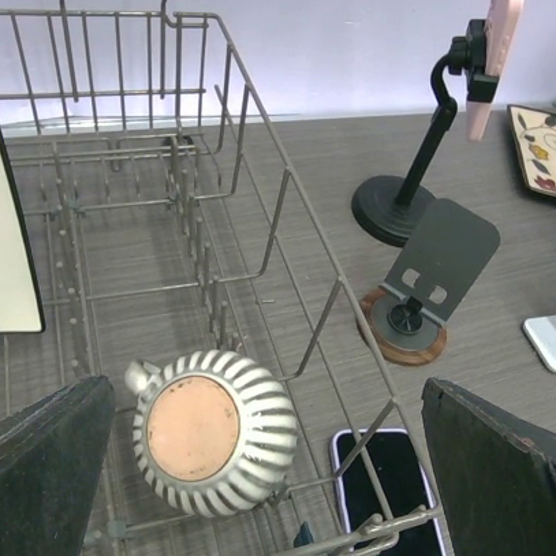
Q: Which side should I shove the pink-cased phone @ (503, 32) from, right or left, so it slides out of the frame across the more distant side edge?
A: Right
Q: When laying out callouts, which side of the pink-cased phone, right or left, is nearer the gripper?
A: Left
